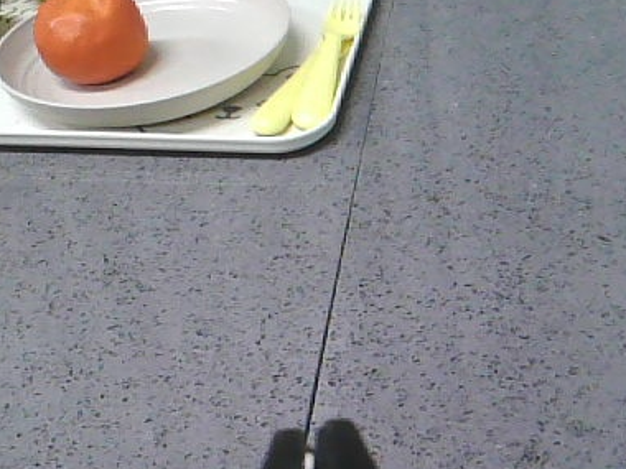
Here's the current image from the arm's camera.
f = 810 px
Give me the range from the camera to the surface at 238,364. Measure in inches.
13.6 inches or so.
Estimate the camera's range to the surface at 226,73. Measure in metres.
0.547 metres.
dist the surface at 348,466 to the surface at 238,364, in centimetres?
25.2 centimetres
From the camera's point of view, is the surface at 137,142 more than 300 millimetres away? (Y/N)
Y
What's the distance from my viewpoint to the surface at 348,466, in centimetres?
I'd say 9.8 centimetres.
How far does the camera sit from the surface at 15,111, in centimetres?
It's about 53.8 centimetres away.
